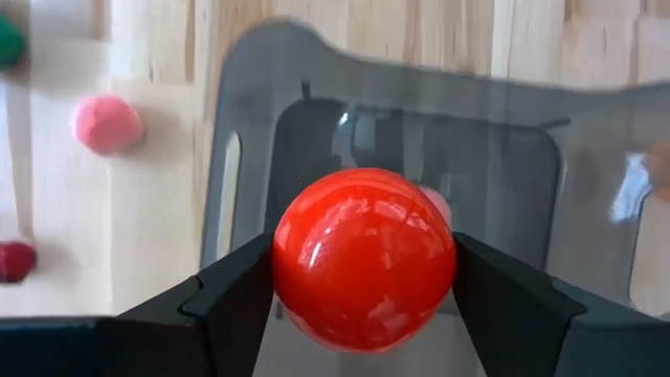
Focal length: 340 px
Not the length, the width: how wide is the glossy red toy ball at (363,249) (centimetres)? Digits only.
5.1
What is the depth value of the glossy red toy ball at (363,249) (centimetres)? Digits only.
8.7
